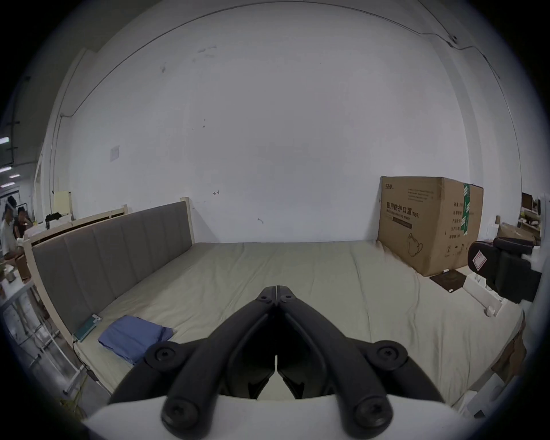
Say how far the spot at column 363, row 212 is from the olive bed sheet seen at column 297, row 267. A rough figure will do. about 70 cm
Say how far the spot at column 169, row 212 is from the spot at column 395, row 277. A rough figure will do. about 137 cm
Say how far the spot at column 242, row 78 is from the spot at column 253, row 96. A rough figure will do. about 22 cm
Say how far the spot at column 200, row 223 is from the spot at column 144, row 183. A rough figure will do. about 74 cm
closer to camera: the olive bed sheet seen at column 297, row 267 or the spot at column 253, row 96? the olive bed sheet seen at column 297, row 267
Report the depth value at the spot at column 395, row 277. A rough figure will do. about 62 cm
